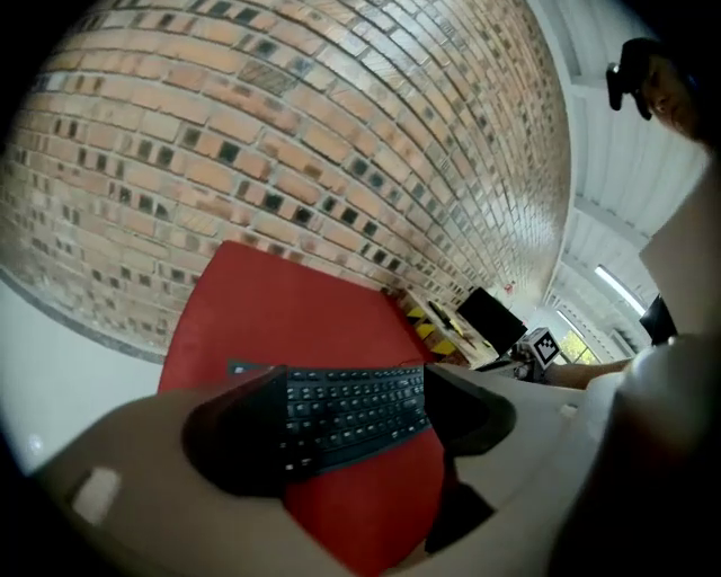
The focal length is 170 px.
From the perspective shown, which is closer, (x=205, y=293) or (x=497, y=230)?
(x=205, y=293)

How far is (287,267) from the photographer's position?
43.1cm

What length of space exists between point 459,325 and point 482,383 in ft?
2.951

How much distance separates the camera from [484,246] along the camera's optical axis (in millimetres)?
778

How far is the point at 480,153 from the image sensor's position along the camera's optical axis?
0.443 metres

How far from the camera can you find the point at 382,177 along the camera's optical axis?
41.4 centimetres

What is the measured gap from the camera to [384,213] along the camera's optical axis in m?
0.484

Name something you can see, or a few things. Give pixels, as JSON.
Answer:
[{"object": "keyboard", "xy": [355, 411]}]

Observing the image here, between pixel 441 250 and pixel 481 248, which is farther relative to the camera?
pixel 481 248

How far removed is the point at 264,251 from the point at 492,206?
0.929m

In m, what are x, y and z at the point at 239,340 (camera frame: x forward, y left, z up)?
(0.203, 0.168, -0.079)

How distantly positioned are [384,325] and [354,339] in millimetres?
159

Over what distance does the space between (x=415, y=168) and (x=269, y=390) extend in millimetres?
564

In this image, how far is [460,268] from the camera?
81.0 cm

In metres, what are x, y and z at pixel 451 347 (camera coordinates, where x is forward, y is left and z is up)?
(0.490, -0.294, -0.202)

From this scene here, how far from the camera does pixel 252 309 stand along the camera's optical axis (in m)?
0.262

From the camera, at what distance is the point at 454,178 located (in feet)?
1.576

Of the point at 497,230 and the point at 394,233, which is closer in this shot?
the point at 394,233
